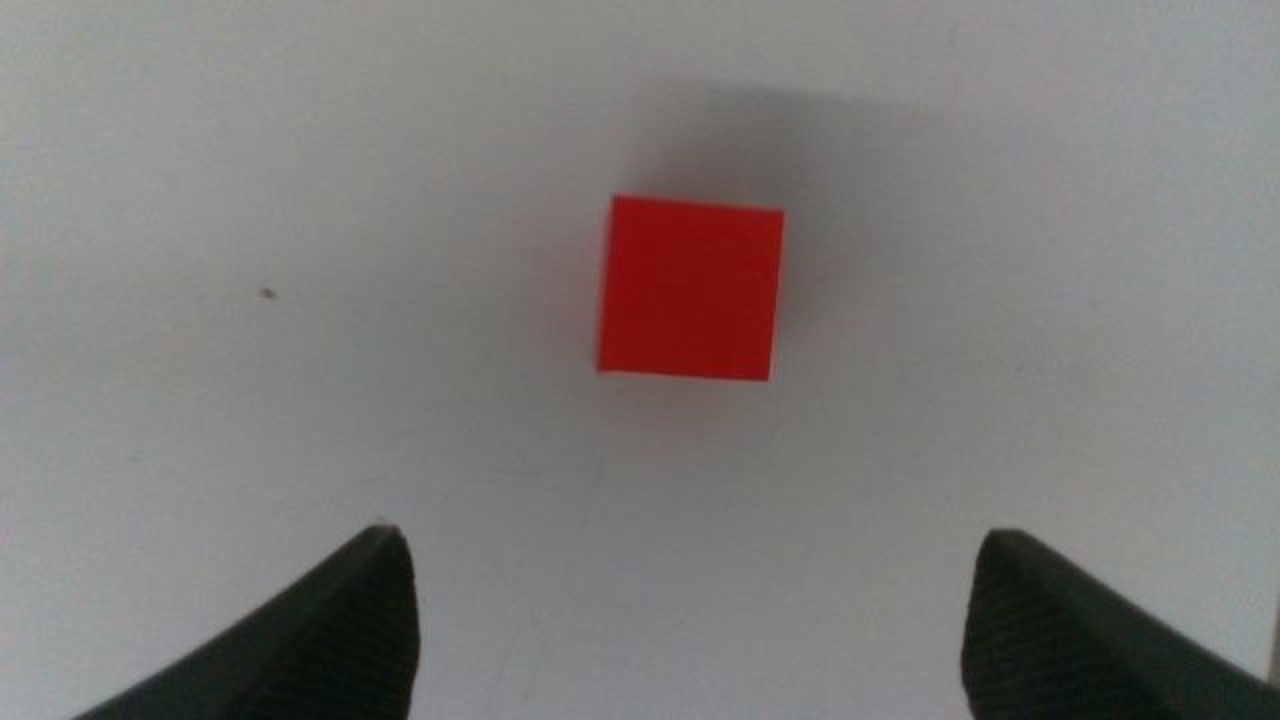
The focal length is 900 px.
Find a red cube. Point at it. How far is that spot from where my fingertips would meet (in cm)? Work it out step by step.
Where the fingertips would meet: at (691, 599), depth ≈ 11.9 cm
Red cube: at (689, 287), depth ≈ 25.1 cm
Ahead = object depth − fingertip depth = 25.1 − 11.9 = 13.2 cm
Right of the fingertips ≈ 0.7 cm
Down from the fingertips ≈ -5.1 cm
Total distance = √(ahead² + right² + down²) = √(13.2² + 0.7² + (-5.1)²) = 14.2 cm
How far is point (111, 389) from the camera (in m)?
0.288
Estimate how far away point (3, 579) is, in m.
0.290
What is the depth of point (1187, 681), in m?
0.080
